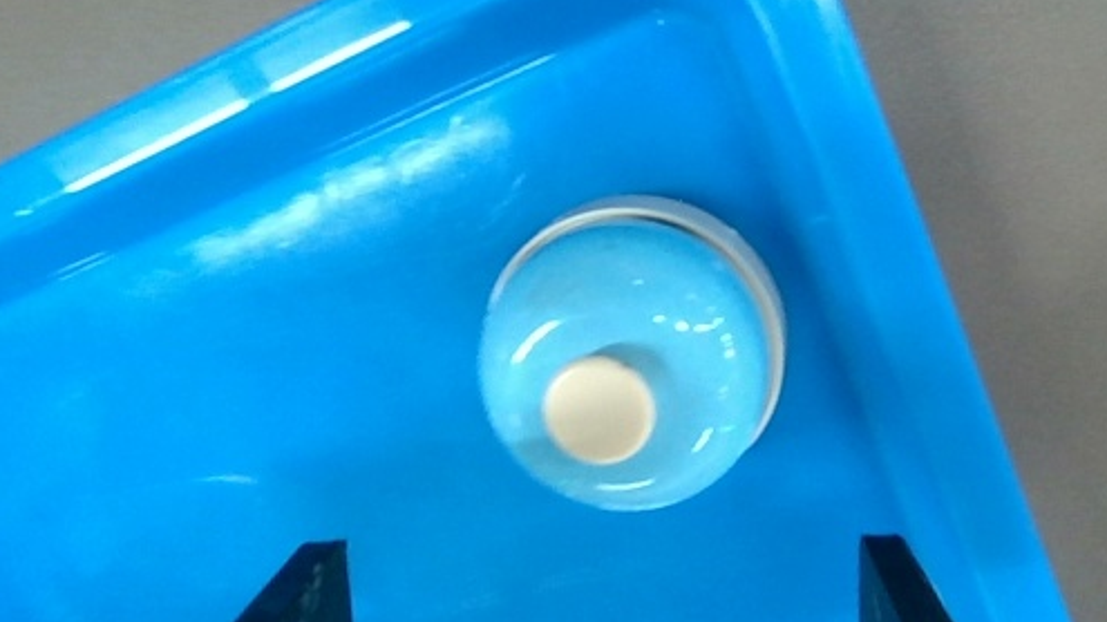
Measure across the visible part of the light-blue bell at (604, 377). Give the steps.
Real size ~ 6.2 cm
Opposite edges: (520, 462), (741, 241)
Size in the image = sqrt((741 - 520)**2 + (462 - 241)**2) = 313 px
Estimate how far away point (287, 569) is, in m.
0.135
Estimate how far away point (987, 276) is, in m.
0.181
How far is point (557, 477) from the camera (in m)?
0.169
